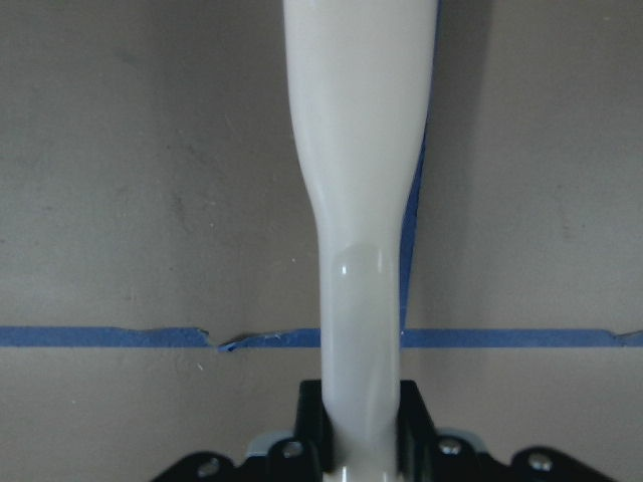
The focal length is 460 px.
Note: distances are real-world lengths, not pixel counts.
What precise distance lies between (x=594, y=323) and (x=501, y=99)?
0.117 meters

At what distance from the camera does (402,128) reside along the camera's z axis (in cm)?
11.8

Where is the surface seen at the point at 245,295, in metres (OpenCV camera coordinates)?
(-0.035, 0.025, 0.200)

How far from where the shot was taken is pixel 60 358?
20.4 cm

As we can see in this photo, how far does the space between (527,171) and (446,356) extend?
0.092m

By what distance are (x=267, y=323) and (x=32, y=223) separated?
103 mm

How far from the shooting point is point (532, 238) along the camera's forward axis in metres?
0.201

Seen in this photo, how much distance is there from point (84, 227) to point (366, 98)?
131 millimetres

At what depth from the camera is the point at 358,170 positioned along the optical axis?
0.117 meters

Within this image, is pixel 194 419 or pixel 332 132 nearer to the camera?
pixel 332 132

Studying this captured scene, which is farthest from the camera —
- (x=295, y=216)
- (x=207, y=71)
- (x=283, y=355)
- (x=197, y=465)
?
(x=283, y=355)

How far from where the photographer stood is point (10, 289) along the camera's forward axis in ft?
0.629

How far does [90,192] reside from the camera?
18.1 centimetres

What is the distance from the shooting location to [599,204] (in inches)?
7.81

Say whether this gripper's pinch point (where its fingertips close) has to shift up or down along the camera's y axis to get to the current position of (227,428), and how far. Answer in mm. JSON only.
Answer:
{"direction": "down", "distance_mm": 31}

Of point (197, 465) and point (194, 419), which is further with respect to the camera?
point (194, 419)

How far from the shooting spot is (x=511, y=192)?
193 millimetres

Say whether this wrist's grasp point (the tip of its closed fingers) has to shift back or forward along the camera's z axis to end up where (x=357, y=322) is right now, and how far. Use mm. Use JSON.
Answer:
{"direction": "back", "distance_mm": 36}

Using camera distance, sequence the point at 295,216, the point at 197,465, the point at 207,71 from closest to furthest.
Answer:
the point at 197,465 < the point at 207,71 < the point at 295,216

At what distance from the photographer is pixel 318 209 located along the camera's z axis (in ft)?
0.413

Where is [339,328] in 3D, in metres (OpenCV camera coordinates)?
(0.003, 0.025, 0.125)

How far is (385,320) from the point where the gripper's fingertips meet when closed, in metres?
0.052

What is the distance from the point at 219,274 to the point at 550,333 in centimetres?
15.5

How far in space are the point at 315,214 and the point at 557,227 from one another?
125mm

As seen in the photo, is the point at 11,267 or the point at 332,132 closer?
the point at 332,132

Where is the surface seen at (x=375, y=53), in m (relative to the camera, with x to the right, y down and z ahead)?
(0.012, -0.045, 0.113)

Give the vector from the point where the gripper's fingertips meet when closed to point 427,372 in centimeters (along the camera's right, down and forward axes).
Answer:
(3.7, 0.4, 6.1)
